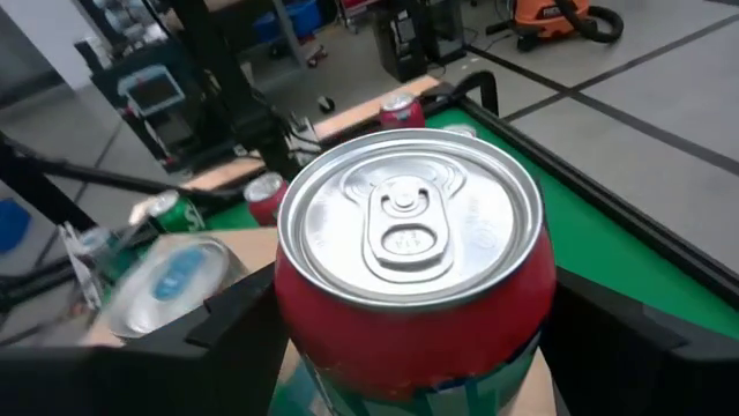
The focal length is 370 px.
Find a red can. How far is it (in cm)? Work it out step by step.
Position in the image: (266, 190)
Edge pixels: (256, 219), (270, 172)
Size in the image = sqrt((270 - 256)^2 + (219 - 172)^2) = 49 px
True size ≈ 6.7 cm
Depth = focal length * true size / size in the image = 370 * 6.7 / 49 = 50.6 cm
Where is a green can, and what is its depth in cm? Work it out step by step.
Position in the image: (173, 212)
Edge pixels: (163, 229), (190, 202)
Size in the image = sqrt((190 - 163)^2 + (229 - 202)^2) = 38 px
True size ≈ 5.2 cm
Depth = focal length * true size / size in the image = 370 * 5.2 / 38 = 50.6 cm
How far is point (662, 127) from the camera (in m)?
1.73
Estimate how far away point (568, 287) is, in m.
0.08
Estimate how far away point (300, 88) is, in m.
3.35
